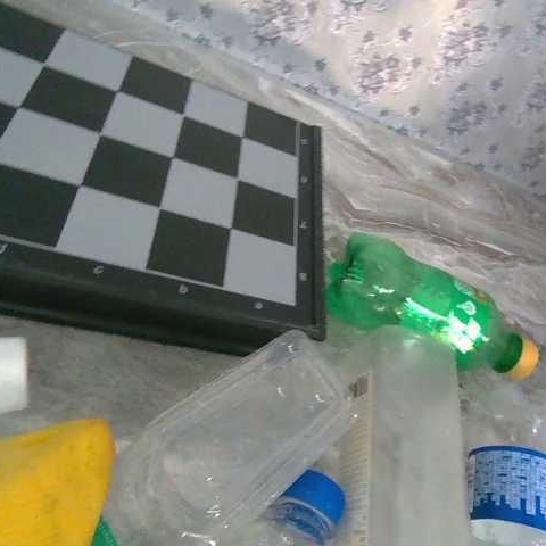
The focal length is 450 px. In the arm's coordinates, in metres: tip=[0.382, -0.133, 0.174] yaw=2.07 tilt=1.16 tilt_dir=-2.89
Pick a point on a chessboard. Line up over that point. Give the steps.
Chessboard: at (138, 201)
Going straight down, the gripper lands at: (201, 513)
Gap right in the picture ≈ -0.057 m
Gap up in the picture ≈ 0.145 m
Picture right, in the arm's axes = (cos(yaw), sin(yaw)) = (cos(2.07), sin(2.07)) = (-0.479, 0.878)
Picture up, in the arm's axes = (-sin(yaw), cos(yaw)) = (-0.878, -0.479)
Move = gap right × picture right + gap up × picture up = -0.057 × (-0.479, 0.878) + 0.145 × (-0.878, -0.479) = (-0.100, -0.120) m
New position = tip + move = (0.382, -0.133) + (-0.100, -0.120) = (0.282, -0.253) m
Length of the move = √((-0.100)² + (-0.120)²) = 0.156 m
Lined up before the move (within 0.02 m)? 0.156 ≥ 0.02, so no
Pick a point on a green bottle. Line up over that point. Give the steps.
Green bottle: at (379, 287)
Going straight down, the gripper lands at: (201, 513)
Gap right in the picture ≈ 0.088 m
Gap up in the picture ≈ 0.132 m
Picture right, in the arm's axes = (cos(yaw), sin(yaw)) = (cos(2.07), sin(2.07)) = (-0.479, 0.878)
Picture up, in the arm's axes = (-sin(yaw), cos(yaw)) = (-0.878, -0.479)
Move = gap right × picture right + gap up × picture up = 0.088 × (-0.479, 0.878) + 0.132 × (-0.878, -0.479) = (-0.158, 0.014) m
New position = tip + move = (0.382, -0.133) + (-0.158, 0.014) = (0.224, -0.119) m
Length of the move = √((-0.158)² + 0.014²) = 0.159 m
Lined up before the move (within 0.02 m)? 0.159 ≥ 0.02, so no
